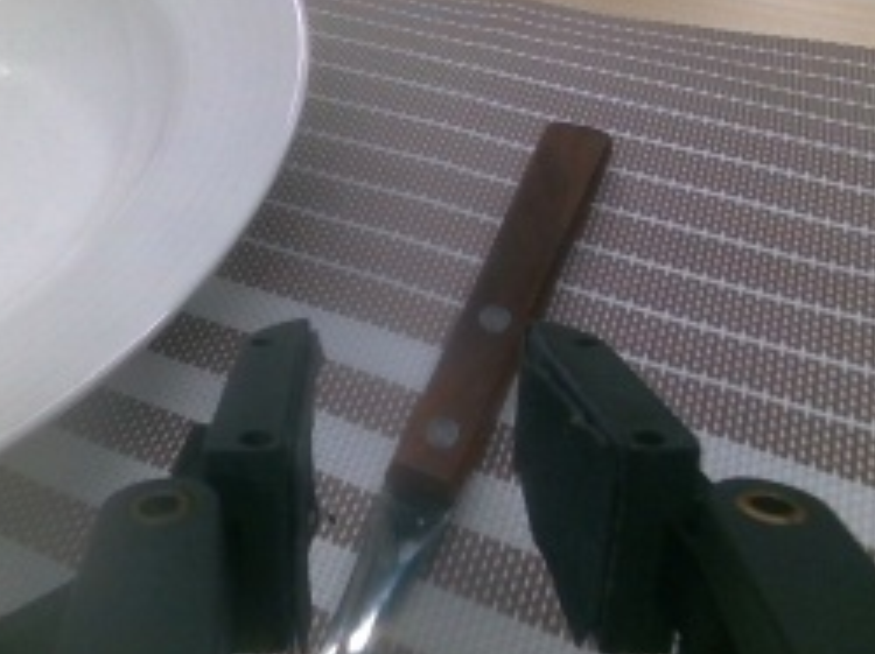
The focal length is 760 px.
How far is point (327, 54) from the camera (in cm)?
21.5
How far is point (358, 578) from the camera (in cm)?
12.8
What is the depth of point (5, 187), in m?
0.18
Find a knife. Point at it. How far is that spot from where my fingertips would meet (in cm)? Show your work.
Where the fingertips would meet: pixel (408, 379), depth ≈ 11.2 cm
Knife: pixel (456, 414), depth ≈ 13.9 cm
Forward = object depth − fingertip depth = 13.9 − 11.2 = 2.7 cm
Right of the fingertips ≈ 1.1 cm
Down from the fingertips ≈ 0.8 cm
Distance = √(forward² + right² + down²) = √(2.7² + 1.1² + 0.8²) = 3.0 cm
